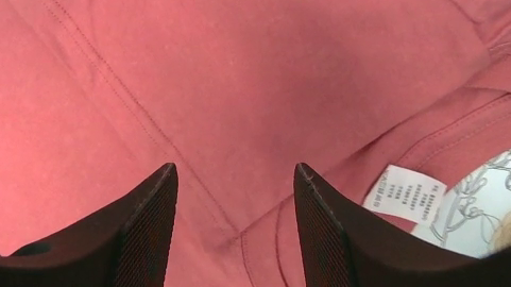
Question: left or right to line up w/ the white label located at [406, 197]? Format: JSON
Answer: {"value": "right"}

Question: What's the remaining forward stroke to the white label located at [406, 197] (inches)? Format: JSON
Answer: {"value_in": 1.1}

